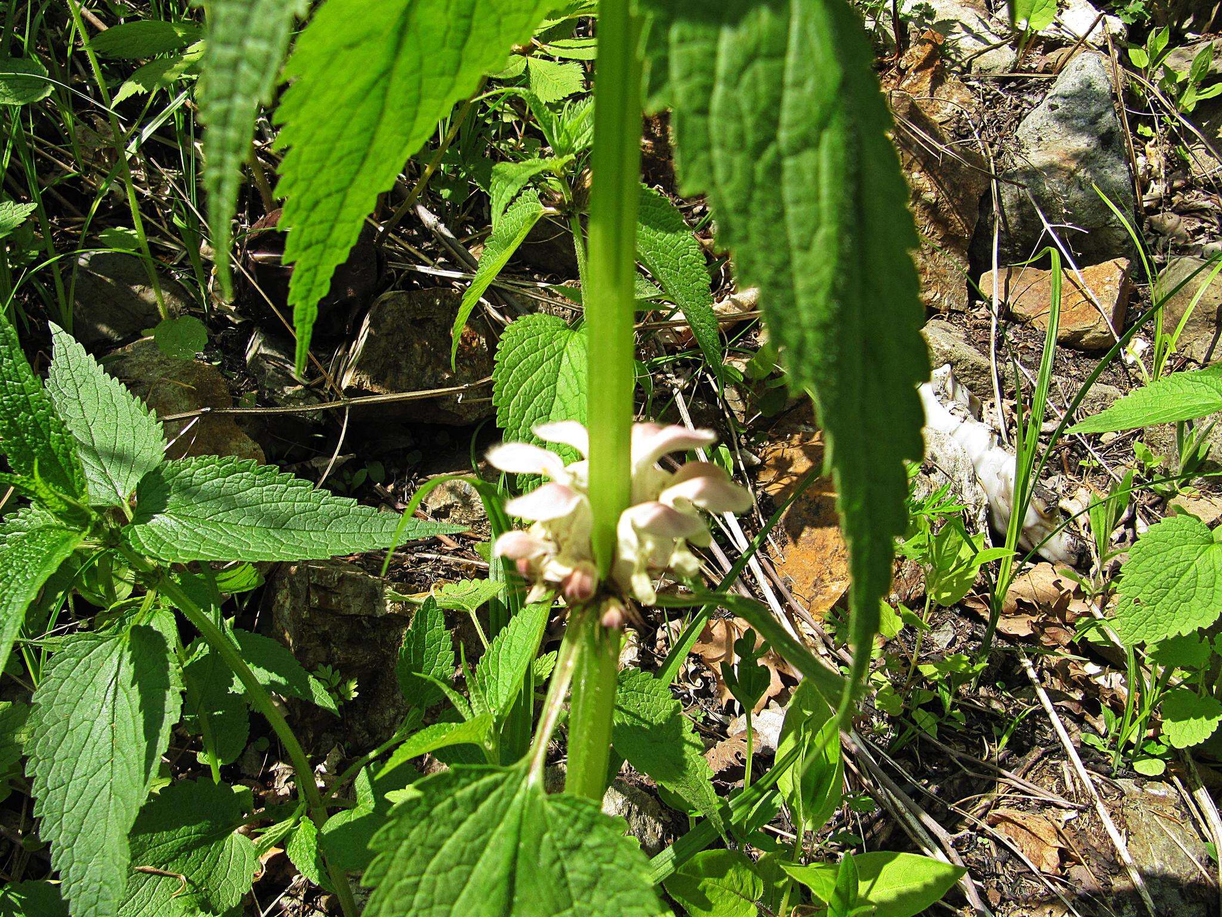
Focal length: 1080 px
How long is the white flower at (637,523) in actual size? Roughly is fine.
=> My estimate is 4 cm.
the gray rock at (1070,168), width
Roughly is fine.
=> Maybe 6 cm.
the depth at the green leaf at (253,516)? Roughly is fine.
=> The depth is 25 cm.
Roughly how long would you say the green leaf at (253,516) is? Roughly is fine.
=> close to 8 cm
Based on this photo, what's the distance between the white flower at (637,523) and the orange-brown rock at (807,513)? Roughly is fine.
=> approx 24 cm
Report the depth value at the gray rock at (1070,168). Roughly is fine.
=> Roughly 51 cm from the viewpoint.
